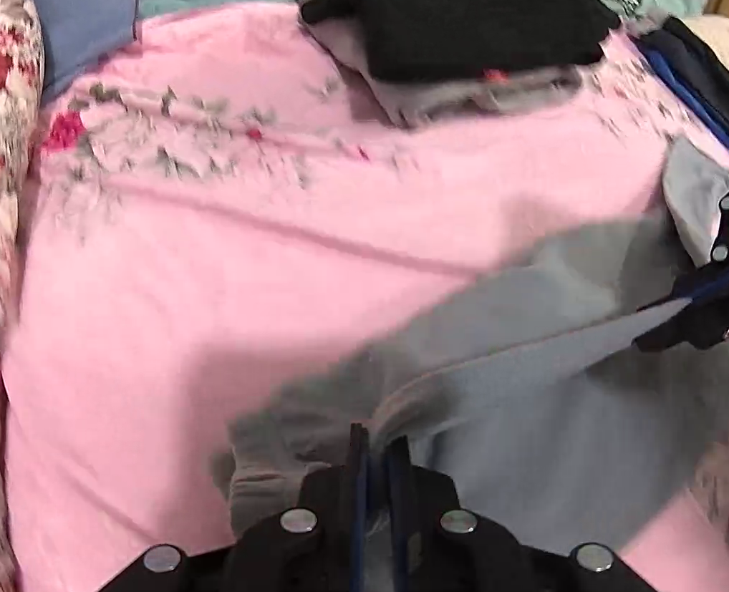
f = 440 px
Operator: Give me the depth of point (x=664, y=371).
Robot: 23.0 cm
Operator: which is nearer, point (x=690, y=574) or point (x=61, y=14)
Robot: point (x=690, y=574)
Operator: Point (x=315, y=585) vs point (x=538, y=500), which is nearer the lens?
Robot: point (x=315, y=585)
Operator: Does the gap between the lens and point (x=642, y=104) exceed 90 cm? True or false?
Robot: false
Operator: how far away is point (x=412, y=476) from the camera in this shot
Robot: 9.0 cm
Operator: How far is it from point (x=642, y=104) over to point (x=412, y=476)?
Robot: 58.5 cm
